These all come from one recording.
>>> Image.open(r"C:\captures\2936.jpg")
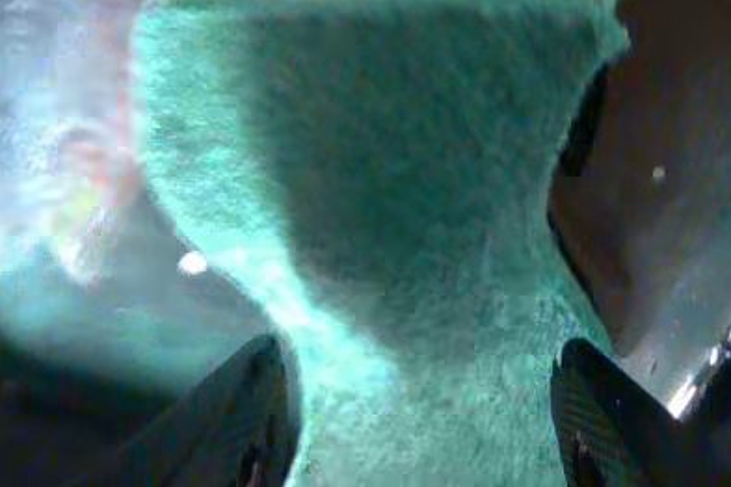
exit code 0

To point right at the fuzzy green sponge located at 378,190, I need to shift 0cm to the left and 3cm up.
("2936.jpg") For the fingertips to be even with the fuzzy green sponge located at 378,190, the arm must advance 1cm.
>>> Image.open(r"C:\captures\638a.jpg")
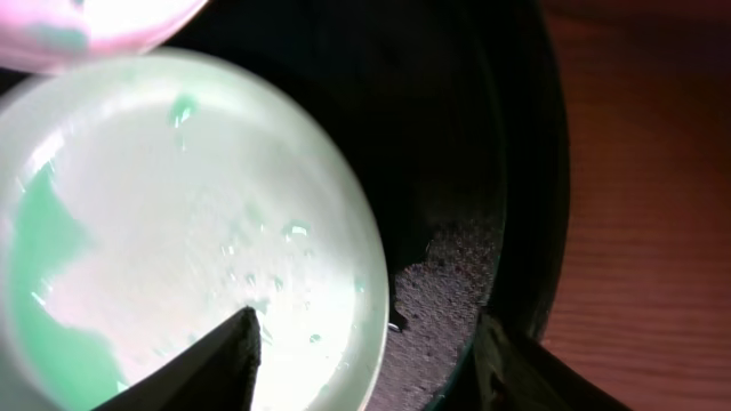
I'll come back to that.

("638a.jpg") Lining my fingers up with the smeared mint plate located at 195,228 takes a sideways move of 7cm to the left.
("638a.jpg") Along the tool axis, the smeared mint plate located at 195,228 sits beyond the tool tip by 7cm.
